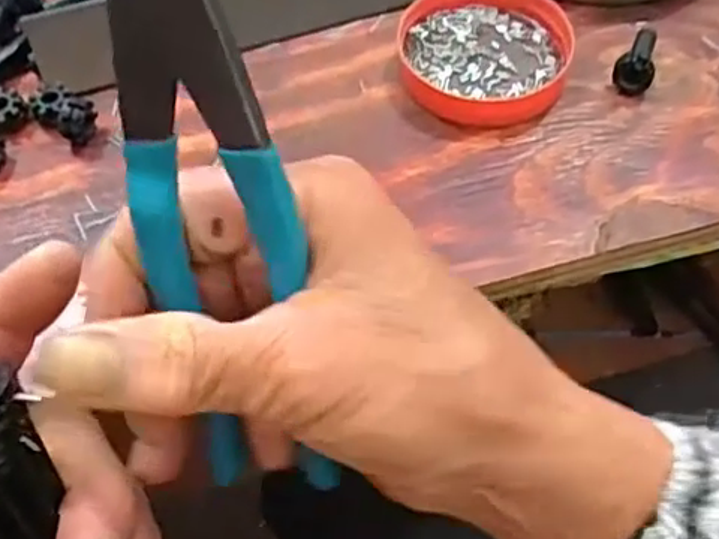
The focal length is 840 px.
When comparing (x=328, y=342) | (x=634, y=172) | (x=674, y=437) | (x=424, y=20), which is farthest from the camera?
(x=424, y=20)

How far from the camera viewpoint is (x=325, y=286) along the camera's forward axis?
0.632 ft

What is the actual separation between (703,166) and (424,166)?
0.124 meters

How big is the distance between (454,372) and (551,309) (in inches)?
44.62

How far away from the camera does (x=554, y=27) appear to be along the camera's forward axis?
415 mm

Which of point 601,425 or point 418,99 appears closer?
point 601,425

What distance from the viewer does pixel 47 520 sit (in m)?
0.199

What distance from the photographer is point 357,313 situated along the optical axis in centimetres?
18.9

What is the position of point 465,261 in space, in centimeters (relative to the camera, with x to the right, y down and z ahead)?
(4.3, -0.3, 34.4)

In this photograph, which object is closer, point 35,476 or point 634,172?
point 35,476

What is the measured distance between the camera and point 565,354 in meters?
1.220

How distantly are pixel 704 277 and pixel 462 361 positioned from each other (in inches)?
46.48

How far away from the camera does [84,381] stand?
0.187 meters

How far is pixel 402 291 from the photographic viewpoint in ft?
0.637

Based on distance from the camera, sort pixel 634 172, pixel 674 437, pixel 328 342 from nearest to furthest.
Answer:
pixel 328 342 → pixel 674 437 → pixel 634 172

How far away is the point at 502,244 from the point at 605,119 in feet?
0.293

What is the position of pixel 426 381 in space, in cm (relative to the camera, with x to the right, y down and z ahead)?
(1.5, 2.5, 18.7)

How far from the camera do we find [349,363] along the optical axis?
18.5 centimetres

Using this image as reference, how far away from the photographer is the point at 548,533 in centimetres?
20.7

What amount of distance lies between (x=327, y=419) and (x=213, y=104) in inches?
2.81

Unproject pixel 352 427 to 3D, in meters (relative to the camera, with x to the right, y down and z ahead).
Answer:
(-0.001, 0.034, 0.184)

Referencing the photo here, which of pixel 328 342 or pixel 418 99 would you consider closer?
pixel 328 342

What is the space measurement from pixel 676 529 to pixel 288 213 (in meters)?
0.120
